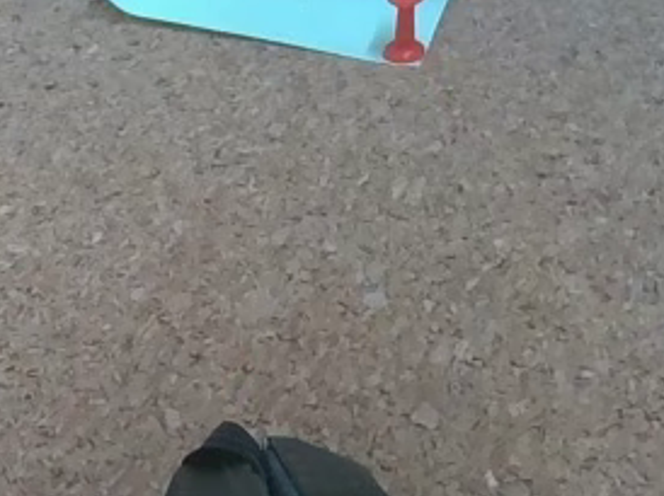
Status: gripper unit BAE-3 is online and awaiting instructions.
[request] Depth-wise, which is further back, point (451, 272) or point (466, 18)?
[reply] point (466, 18)
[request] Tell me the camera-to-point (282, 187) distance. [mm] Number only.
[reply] 151
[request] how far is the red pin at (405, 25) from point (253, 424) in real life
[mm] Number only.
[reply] 95
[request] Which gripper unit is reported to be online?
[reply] Unit BAE-3
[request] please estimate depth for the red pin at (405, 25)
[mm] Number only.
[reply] 183
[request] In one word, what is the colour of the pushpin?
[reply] Red
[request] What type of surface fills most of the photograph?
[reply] The surface appears to be a speckled brown cork board.
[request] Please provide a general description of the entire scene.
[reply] The view shows a speckled, cork-like surface that is mostly bare. At the top edge, part of a light blue, flat item is visible with a red pushpin at its corner. The dark tips of what appears to be a gripper are visible at the bottom edge.
